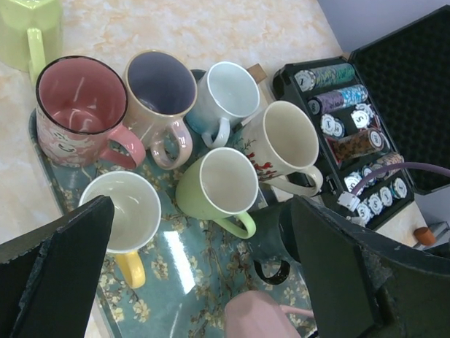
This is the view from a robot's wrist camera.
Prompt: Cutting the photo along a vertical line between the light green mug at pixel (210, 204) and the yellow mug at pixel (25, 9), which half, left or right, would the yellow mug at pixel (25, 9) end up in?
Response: left

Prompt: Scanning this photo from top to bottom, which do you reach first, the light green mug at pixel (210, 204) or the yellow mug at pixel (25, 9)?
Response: the yellow mug

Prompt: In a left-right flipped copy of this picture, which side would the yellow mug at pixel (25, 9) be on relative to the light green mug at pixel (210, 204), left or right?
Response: right

